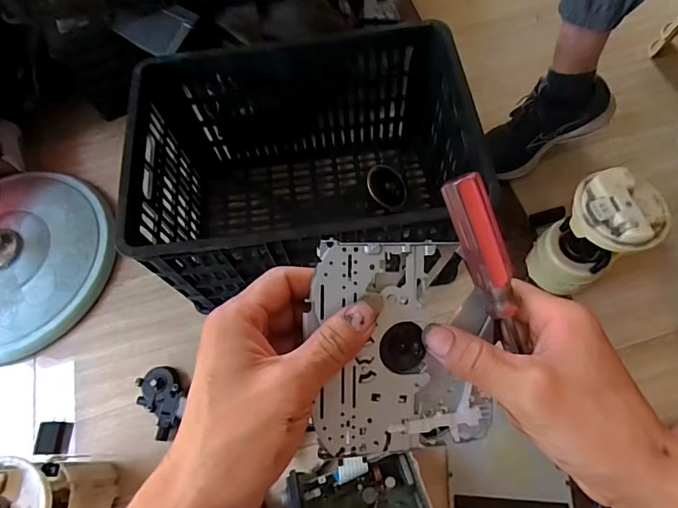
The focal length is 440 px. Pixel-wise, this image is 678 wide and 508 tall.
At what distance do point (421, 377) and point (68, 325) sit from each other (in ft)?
2.480

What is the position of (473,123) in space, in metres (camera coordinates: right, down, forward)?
(0.182, -0.177, 0.592)

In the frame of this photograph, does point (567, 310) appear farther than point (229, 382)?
Yes

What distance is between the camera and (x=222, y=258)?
2.016 feet

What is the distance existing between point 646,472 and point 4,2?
3.274 feet

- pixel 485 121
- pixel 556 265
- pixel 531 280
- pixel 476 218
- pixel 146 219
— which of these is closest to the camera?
pixel 476 218

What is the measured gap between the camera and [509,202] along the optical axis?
84.9cm

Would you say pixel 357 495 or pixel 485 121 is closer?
pixel 357 495

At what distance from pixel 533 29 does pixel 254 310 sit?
106.3 centimetres

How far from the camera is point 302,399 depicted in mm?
208

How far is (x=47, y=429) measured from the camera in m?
0.705

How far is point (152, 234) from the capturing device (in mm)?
627

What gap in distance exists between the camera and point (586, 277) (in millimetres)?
678

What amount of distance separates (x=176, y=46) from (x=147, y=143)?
212 millimetres

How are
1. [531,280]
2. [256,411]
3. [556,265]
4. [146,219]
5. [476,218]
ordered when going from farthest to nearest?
[531,280]
[556,265]
[146,219]
[476,218]
[256,411]

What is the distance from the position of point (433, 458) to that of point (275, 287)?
1.820ft

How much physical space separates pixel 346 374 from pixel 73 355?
27.77 inches

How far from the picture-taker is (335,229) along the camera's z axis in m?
0.561

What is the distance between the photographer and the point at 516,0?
0.993m

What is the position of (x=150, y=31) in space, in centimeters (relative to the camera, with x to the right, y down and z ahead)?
(-33.1, -39.2, 76.9)

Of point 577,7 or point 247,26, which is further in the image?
point 247,26

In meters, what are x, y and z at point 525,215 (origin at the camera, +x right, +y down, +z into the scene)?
(0.351, -0.073, 0.820)

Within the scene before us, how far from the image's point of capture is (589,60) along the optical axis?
2.351 ft
